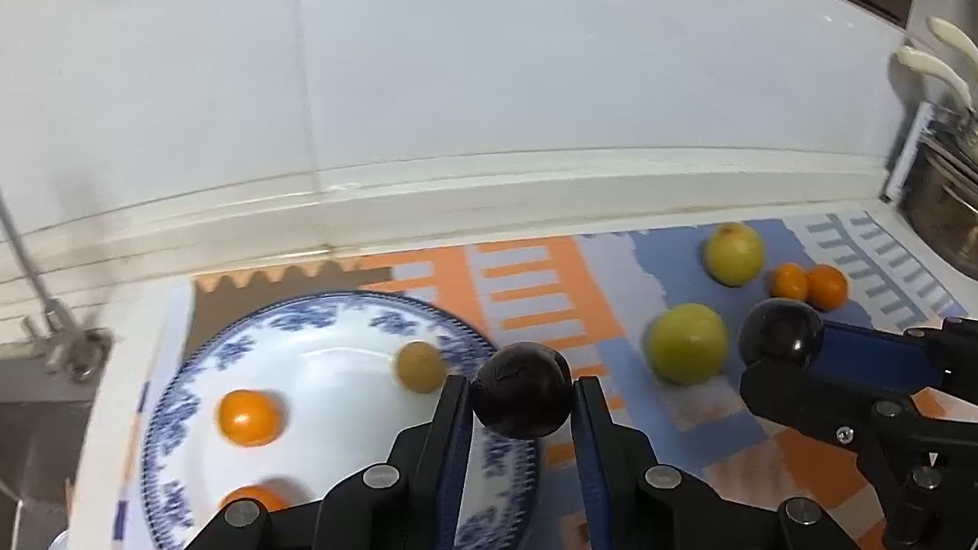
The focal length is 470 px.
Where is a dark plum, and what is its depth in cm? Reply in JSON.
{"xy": [521, 391], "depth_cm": 11.0}
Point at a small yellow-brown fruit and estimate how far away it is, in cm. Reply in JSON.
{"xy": [420, 365], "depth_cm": 24.4}
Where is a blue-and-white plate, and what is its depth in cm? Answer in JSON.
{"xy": [184, 386], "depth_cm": 22.0}
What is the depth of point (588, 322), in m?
0.309
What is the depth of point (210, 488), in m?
0.184
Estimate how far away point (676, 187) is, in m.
0.414
